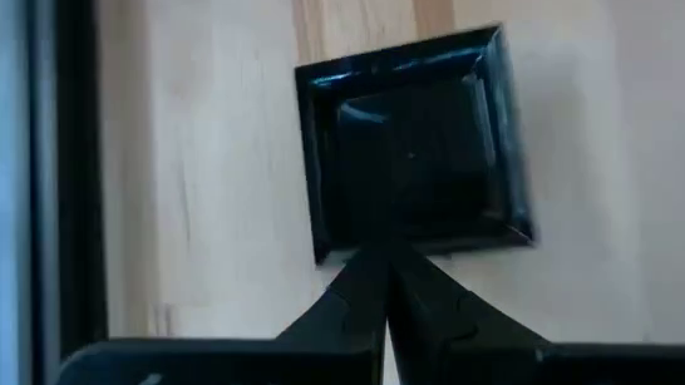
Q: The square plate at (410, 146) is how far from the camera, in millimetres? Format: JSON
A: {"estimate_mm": 119}
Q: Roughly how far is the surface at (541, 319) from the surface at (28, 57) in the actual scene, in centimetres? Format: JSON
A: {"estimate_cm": 18.7}
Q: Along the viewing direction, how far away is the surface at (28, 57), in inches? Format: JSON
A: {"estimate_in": 5.7}
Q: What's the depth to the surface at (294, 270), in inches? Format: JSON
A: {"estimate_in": 5.0}
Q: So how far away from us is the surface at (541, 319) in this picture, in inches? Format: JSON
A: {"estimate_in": 4.2}
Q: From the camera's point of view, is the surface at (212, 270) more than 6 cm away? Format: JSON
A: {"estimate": true}
